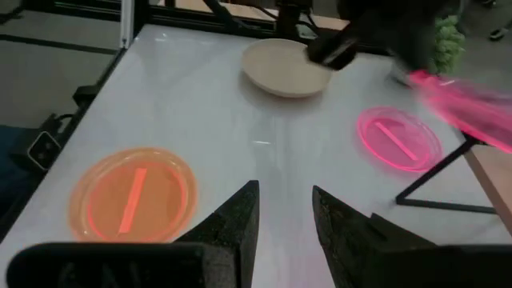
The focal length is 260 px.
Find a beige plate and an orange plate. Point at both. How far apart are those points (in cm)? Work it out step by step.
Beige plate: pixel (278, 67), depth ≈ 59.5 cm
Orange plate: pixel (134, 197), depth ≈ 34.9 cm
Difference across the image ≈ 32.7 cm
Depth difference = 59.5 − 34.9 = 24.6 cm
Distance = √(difference across the image² + depth difference²) = √(32.7² + 24.6²) = 40.9 cm
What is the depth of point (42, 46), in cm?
191.4
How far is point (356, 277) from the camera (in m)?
0.067
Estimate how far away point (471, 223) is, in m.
0.392
